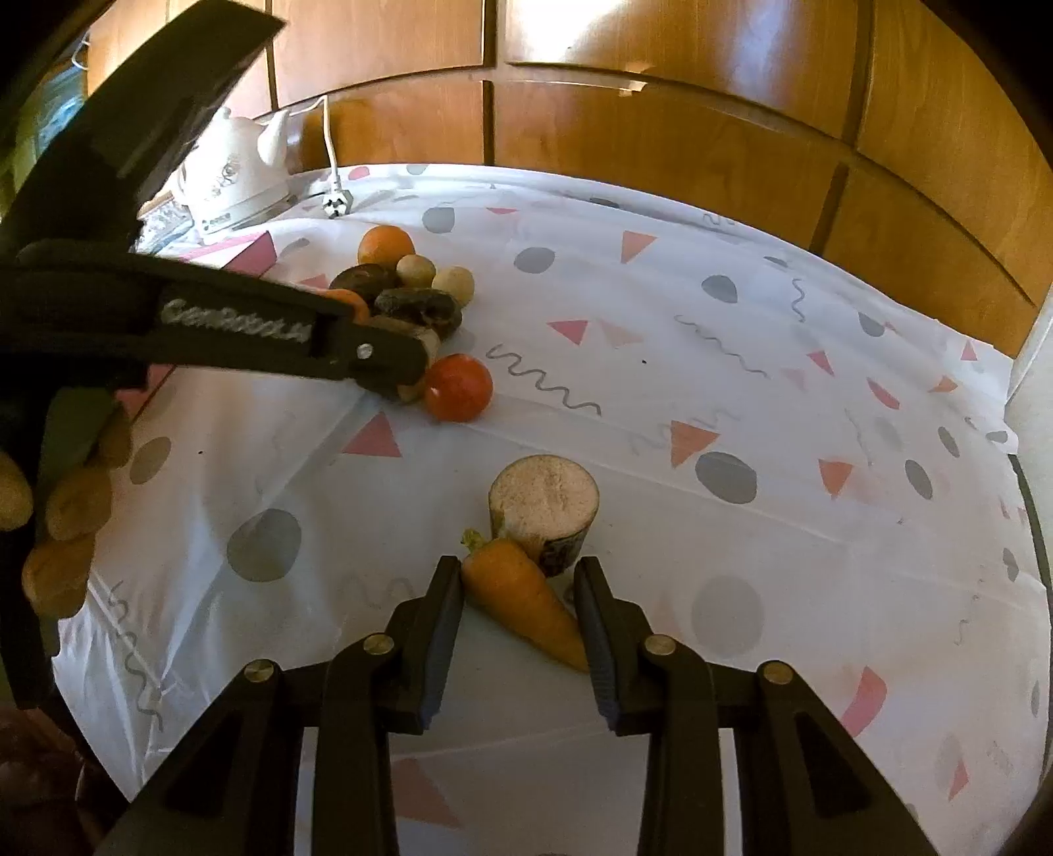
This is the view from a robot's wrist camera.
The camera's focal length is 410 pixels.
### If a second camera were placed far out along the first camera's view direction, facing back at it, which object would it see as more distant, the red tomato seen at (459, 388) or the white electric kettle seen at (231, 176)?
[A] the red tomato
[B] the white electric kettle
[A] the red tomato

### With focus locked on the small carrot seen at (510, 587), does the white electric kettle seen at (231, 176) sit behind the focus or in front of the focus?
[A] in front of the focus
[B] behind the focus
[B] behind the focus

### Under the rule 'ignore the small carrot seen at (510, 587) unless it is the farther of it and the red tomato seen at (459, 388) from the lens', is the small carrot seen at (510, 587) ignored?
[A] no
[B] yes
[B] yes

### Which would be the incorrect pick if the instruction was 'take the one on the right in this view', the red tomato seen at (459, 388) or the white electric kettle seen at (231, 176)?
[A] the red tomato
[B] the white electric kettle
[B] the white electric kettle

### Which of the red tomato seen at (459, 388) or the white electric kettle seen at (231, 176) could be slid right, as the camera sees it, without getting any closer to the other?
[A] the red tomato
[B] the white electric kettle
[A] the red tomato

### Treating the image as a 2D array with row 0 at the bottom, is the red tomato seen at (459, 388) in a lower-numbered row than the small carrot seen at (510, 587)?
[A] yes
[B] no
[B] no

